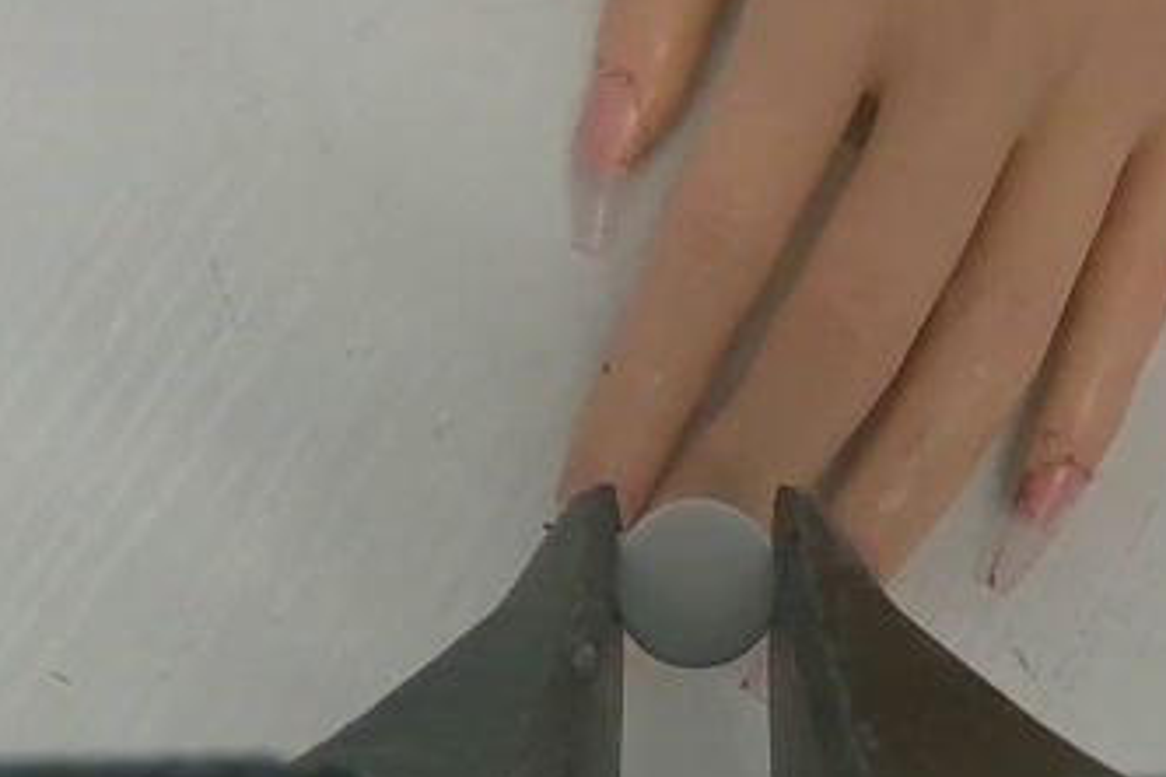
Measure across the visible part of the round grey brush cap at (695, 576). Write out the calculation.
Physical size ≈ 1.5 cm
Opposite edges: (695, 502), (695, 666)
Size in the image = 666 − 502 = 164 px
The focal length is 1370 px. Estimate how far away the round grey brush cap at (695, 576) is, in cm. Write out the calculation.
Depth = focal length × physical size / size in the image = 1370 × 1.5 / 164 = 12.5 cm
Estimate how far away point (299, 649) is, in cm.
18.4
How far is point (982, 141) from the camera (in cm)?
16.9
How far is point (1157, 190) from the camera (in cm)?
17.6
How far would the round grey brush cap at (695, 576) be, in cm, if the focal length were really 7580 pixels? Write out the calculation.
Depth = focal length × physical size / size in the image = 7580 × 1.5 / 164 = 69.3 cm
